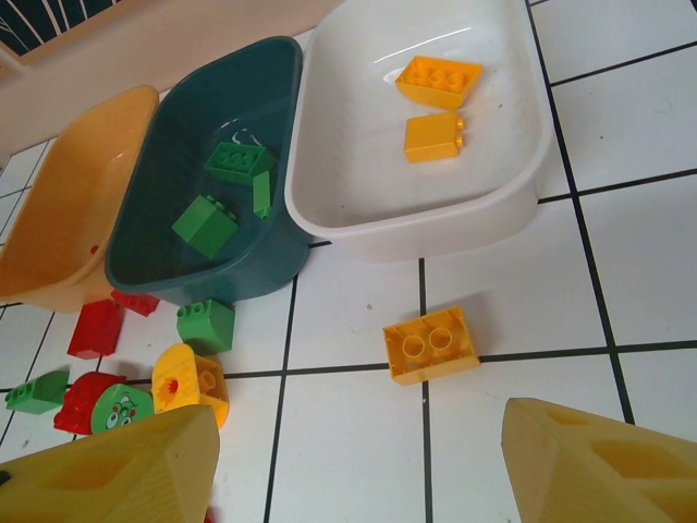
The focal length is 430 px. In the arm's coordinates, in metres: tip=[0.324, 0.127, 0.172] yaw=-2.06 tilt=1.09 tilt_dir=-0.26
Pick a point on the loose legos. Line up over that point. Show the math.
Loose legos: pixel (430, 343)
Where the gripper would land: (488, 492)
Offset right in the picture ≈ -0.014 m
Offset up in the picture ≈ 0.073 m
Picture right, in the arm's axes = (cos(yaw), sin(yaw)) = (cos(-2.06), sin(-2.06)) = (-0.470, -0.883)
Picture up, in the arm's axes = (-sin(yaw), cos(yaw)) = (0.883, -0.470)
Move = offset right × picture right + offset up × picture up = -0.014 × (-0.470, -0.883) + 0.073 × (0.883, -0.470) = (0.071, -0.022) m
Goal = tip + move = (0.324, 0.127) + (0.071, -0.022) = (0.395, 0.105) m
Distance to move = √(0.071² + (-0.022)²) = 0.074 m
Lined up to begin with (within 0.02 m)? 0.074 ≥ 0.02, so no
